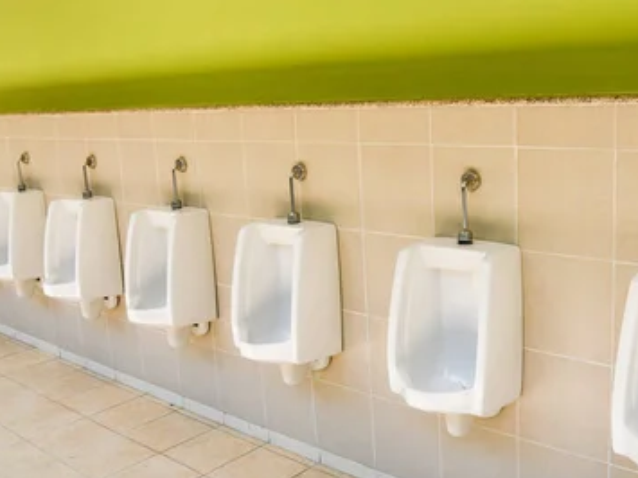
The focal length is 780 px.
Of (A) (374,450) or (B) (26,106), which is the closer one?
(A) (374,450)

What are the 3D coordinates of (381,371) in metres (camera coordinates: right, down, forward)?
(0.20, 0.41, 2.41)

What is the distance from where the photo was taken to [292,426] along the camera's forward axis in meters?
2.76

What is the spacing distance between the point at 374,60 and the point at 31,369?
2.40 m

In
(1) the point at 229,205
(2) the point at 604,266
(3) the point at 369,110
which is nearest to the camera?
(2) the point at 604,266

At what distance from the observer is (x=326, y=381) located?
259cm

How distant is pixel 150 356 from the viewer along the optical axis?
11.0 feet

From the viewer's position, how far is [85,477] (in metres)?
2.71

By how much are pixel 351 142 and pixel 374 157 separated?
3.8 inches

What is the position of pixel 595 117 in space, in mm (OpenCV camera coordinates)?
(646, -283, 1786)

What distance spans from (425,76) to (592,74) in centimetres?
52

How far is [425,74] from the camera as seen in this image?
89.0 inches

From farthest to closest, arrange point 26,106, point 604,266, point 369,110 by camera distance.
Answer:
point 26,106 → point 369,110 → point 604,266

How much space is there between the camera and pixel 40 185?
3762 millimetres

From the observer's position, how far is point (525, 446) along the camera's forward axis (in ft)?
6.83

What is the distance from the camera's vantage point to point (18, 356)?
399 cm

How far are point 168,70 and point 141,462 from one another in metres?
1.49

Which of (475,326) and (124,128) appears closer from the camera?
(475,326)

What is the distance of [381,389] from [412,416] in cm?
13

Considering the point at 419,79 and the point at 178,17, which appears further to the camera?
the point at 178,17

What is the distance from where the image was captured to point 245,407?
293 cm

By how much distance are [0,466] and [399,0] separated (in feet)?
6.89

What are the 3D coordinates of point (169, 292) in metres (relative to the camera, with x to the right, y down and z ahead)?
(-0.52, 0.19, 2.78)
